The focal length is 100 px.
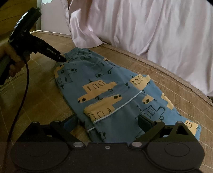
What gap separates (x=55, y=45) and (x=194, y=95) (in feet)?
2.153

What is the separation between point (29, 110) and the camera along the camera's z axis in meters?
0.143

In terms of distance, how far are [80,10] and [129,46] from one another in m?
0.314

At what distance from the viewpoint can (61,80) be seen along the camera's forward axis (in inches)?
8.52

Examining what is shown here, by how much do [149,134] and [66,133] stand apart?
6.3 centimetres

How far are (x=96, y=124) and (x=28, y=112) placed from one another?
0.133m

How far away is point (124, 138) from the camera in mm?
141

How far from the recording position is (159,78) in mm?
313

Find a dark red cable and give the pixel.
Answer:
(27, 86)

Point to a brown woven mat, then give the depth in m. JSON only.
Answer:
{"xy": [40, 100], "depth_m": 0.166}

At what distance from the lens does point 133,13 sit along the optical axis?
0.345 meters

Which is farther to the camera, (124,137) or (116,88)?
(116,88)

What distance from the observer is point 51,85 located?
20.5 centimetres

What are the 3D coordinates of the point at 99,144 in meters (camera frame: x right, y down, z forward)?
(-0.006, 0.032, 0.054)

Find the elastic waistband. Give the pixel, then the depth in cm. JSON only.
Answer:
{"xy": [74, 52], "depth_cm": 29.8}

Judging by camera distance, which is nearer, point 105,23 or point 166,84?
point 166,84

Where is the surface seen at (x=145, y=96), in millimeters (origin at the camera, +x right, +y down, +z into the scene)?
(79, 11, 209)

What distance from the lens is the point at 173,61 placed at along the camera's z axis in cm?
35.2

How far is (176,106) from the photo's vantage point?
8.88 inches

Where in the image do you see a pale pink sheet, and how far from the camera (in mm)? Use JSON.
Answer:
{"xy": [146, 29], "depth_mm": 363}

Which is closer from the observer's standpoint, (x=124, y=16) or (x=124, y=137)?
(x=124, y=137)
